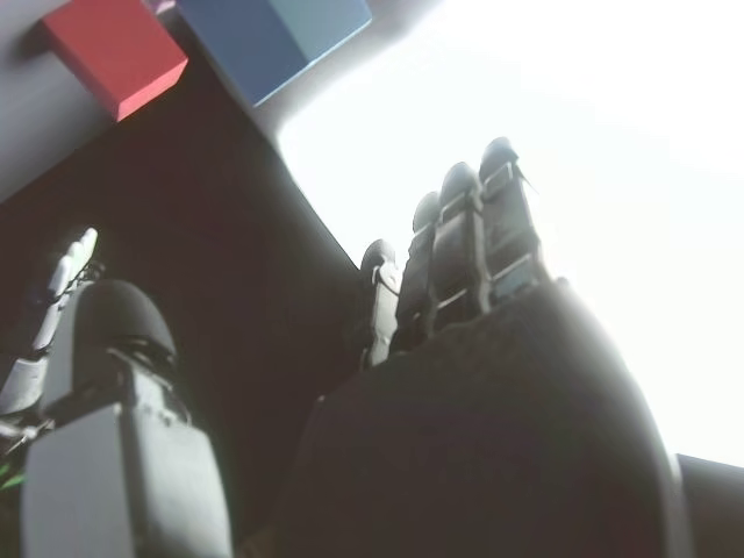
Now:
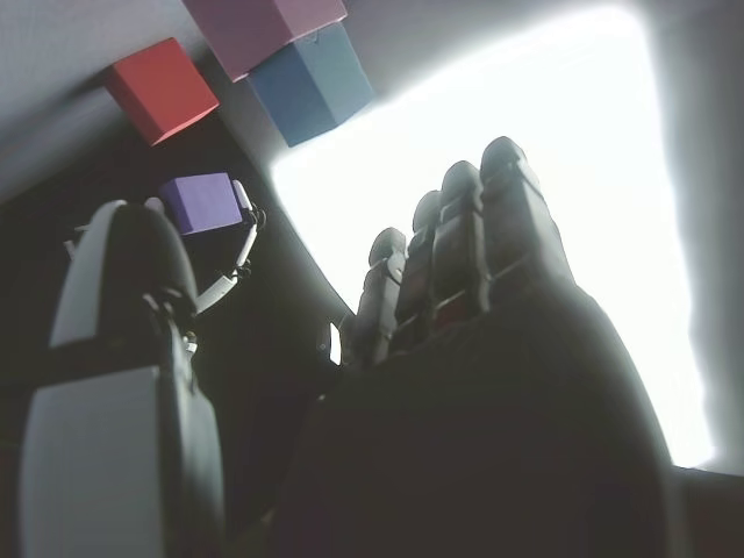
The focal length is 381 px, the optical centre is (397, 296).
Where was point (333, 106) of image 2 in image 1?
[301, 37]
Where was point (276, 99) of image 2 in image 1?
[222, 34]
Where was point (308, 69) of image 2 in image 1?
out of view
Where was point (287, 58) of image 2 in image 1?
out of view
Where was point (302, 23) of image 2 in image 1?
out of view
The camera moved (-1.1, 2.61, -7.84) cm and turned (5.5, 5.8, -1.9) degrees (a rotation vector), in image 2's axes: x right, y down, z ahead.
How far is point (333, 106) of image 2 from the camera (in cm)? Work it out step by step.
Same point in image 1: (301, 37)
Lens distortion: small
With the camera's turn undone = (301, 37) rotated by (-5.5, -5.8, 1.9) degrees = (274, 77)
Disparity in x = 274 - 333 = -59 px
Pixels from centre = 274 - 397 = -123 px
Depth = (focal length * move right - pixels from centre * move ahead) / disparity = (381 * (-1.1) - (-123) * (-7.84)) / (-59) = (-419.1 - 964.32) / (-59) = -1383.42 / (-59) = 23.4 cm
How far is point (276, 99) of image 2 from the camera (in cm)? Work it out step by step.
Same point in image 1: (222, 34)
Lens distortion: small
With the camera's turn undone = (222, 34) rotated by (-5.5, -5.8, 1.9) degrees = (194, 67)
Disparity in x = 194 - 276 = -82 px
Pixels from centre = 194 - 397 = -203 px
Depth = (focal length * move right - pixels from centre * move ahead) / disparity = (381 * (-1.1) - (-203) * (-7.84)) / (-82) = (-419.1 - 1591.52) / (-82) = -2010.62 / (-82) = 24.5 cm
